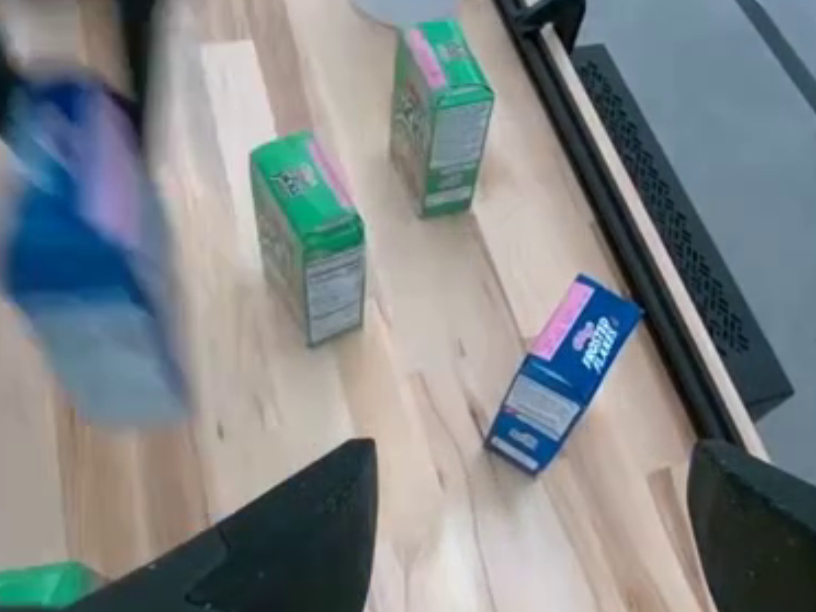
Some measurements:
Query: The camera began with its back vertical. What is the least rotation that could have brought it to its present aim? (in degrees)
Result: 59°
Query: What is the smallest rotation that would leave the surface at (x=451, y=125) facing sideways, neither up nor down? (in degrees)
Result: 0°
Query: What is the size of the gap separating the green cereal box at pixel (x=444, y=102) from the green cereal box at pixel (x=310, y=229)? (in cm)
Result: 8.3 centimeters
